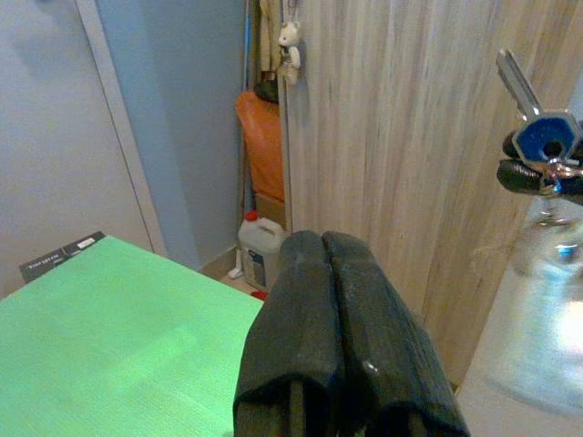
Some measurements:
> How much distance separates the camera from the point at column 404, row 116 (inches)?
27.3 in
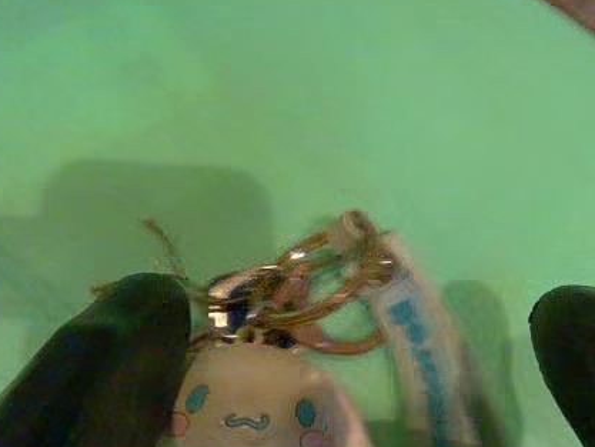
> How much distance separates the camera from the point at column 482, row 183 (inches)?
5.5 in
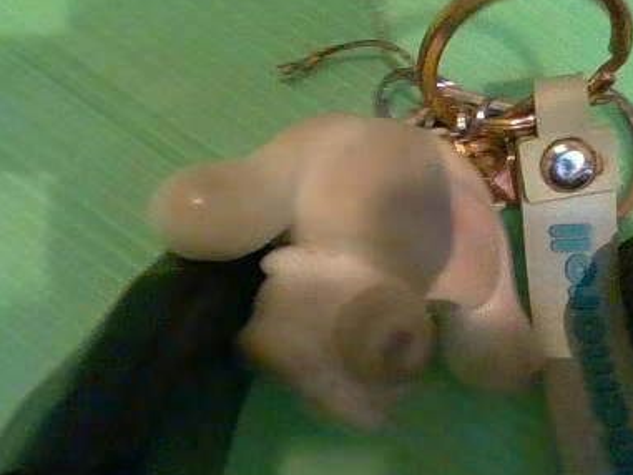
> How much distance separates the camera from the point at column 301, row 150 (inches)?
4.1 in
